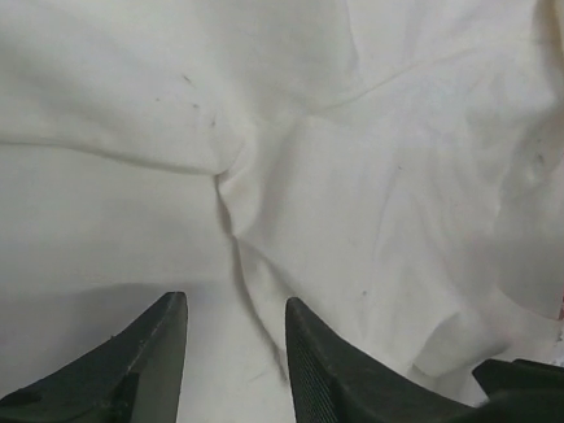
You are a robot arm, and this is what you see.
does the surface at (92, 392) sit closer to the lens than the surface at (492, 371) does
Return a boolean.
Answer: true
